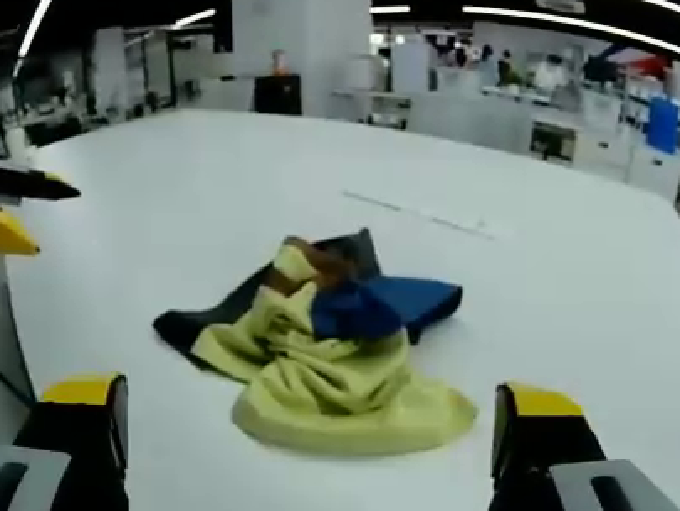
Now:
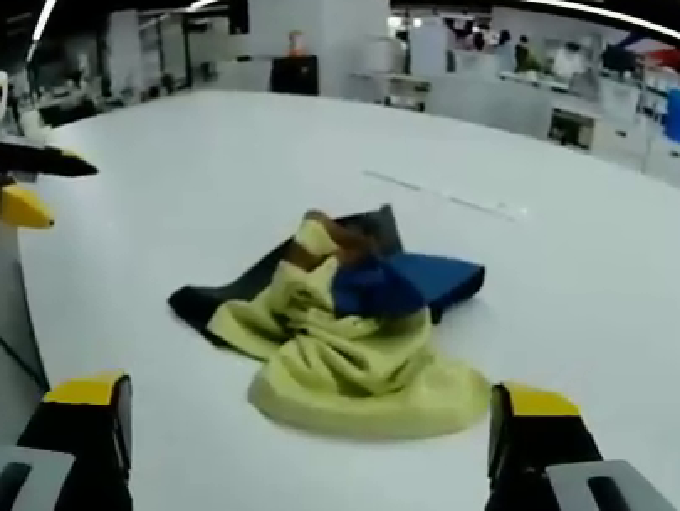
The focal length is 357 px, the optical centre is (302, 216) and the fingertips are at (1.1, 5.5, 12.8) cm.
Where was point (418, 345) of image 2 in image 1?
[396, 365]
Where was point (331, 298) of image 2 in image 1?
[310, 321]
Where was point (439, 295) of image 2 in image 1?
[416, 316]
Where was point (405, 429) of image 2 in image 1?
[383, 446]
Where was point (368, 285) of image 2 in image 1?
[346, 309]
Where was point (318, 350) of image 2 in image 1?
[298, 372]
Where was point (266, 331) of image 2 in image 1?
[248, 354]
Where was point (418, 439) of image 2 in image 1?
[397, 455]
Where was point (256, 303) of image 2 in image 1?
[237, 327]
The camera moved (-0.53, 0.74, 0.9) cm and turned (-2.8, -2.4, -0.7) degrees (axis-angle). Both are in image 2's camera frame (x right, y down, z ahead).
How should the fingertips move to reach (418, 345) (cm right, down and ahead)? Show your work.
In image 1: (396, 365)
Lens distortion: too large to triangulate
Estimated depth: about 25.5 cm
Right of the camera: about 9.1 cm
Down from the camera: about 10.0 cm
From the fingertips = (right, down, depth) - fingertips = (9.1, 10.0, 25.5) - (1.1, 5.5, 12.8) = (8.0, 4.5, 12.7) cm
If I closed now, would that point be between the fingertips? no
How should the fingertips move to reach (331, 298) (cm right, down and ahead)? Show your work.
In image 1: (310, 321)
Lens distortion: small
Corrected for the turn = (310, 321) rotated by (2.8, 2.4, 0.7) degrees = (324, 303)
Disparity in x = 324 - 331 = -7 px, too small to triangulate
Estimated depth: about 27.9 cm
Right of the camera: about 2.4 cm
Down from the camera: about 6.5 cm
From the fingertips = (right, down, depth) - fingertips = (2.4, 6.5, 27.9) - (1.1, 5.5, 12.8) = (1.3, 1.0, 15.1) cm
If I closed now, would that point be between the fingertips? no
